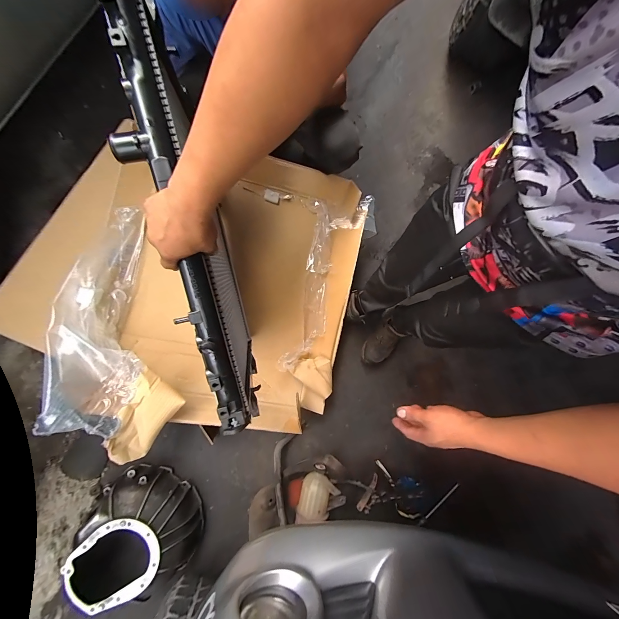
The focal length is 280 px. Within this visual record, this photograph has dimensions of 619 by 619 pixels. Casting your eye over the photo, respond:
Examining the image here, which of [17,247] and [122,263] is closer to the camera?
[122,263]

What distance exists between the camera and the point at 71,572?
2.666ft

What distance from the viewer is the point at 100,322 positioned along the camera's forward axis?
913 mm

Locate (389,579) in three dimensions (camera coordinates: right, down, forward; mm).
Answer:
(144, 486, 495)

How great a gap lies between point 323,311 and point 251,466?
26.60 inches

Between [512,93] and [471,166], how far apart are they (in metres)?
1.539

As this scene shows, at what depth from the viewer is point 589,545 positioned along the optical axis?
1296 mm

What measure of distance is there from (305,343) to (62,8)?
4.707ft

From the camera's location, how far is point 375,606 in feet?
1.477

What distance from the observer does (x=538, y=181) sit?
0.233 meters

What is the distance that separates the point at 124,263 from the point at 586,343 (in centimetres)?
120.1

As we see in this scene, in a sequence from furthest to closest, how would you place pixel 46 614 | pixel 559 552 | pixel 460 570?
pixel 559 552 > pixel 46 614 > pixel 460 570

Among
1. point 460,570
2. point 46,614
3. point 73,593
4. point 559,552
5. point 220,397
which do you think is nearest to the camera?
point 220,397

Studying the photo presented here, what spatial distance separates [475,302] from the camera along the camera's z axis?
37.9 centimetres

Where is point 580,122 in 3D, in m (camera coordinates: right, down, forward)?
(0.180, -0.124, 0.183)

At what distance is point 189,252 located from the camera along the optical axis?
379mm

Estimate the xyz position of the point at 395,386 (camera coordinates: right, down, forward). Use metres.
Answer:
(0.378, 0.340, 1.213)

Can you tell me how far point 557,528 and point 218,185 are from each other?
2.086 metres

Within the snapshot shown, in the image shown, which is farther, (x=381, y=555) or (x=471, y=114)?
(x=471, y=114)

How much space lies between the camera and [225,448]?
3.736 ft

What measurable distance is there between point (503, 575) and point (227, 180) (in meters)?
0.846

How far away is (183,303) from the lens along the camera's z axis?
42.17 inches

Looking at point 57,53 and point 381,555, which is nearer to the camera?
point 381,555
